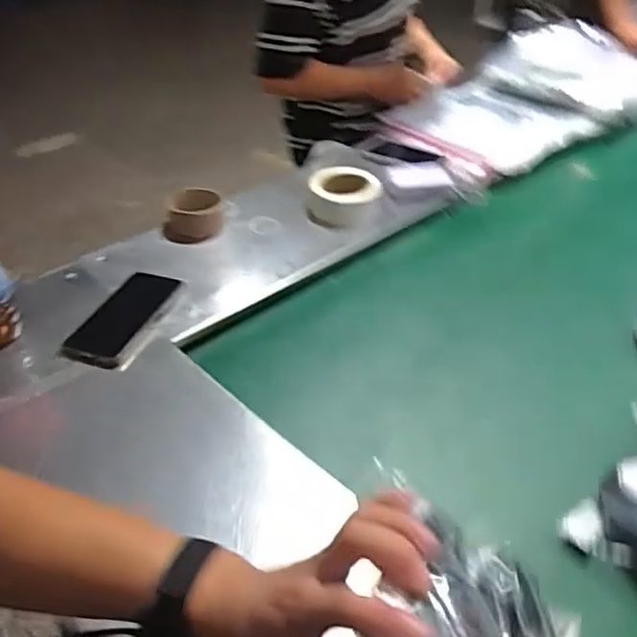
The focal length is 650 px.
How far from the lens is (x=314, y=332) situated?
85.1cm

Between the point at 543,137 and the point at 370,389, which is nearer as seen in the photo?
the point at 370,389

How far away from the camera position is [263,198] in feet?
3.526

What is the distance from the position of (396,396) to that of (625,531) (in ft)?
0.936

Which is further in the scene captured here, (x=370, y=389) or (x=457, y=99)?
(x=457, y=99)

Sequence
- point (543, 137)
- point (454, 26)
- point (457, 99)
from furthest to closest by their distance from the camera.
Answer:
1. point (454, 26)
2. point (457, 99)
3. point (543, 137)

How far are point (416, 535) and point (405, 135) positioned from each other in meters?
1.017

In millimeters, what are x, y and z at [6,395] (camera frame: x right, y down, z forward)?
(-344, 85, 718)

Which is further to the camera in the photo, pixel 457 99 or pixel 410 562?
pixel 457 99

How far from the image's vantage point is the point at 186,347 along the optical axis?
801 millimetres

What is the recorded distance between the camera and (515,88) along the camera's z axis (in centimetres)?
139.7

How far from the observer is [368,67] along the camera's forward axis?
137.4 centimetres

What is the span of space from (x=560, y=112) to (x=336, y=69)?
46.9 cm

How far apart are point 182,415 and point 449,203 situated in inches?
24.70

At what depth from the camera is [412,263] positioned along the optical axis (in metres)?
1.010

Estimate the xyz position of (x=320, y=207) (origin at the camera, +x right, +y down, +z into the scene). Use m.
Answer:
(0.004, -0.173, 1.015)

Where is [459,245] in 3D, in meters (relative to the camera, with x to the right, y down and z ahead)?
(0.229, -0.119, 1.060)

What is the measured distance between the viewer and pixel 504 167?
3.894 ft

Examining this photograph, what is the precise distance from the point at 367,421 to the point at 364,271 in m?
0.295

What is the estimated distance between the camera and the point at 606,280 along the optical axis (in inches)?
37.20

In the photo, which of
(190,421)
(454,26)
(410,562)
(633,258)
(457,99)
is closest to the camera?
(410,562)

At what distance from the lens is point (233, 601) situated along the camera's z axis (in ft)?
1.357

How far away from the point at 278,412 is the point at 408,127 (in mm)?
803
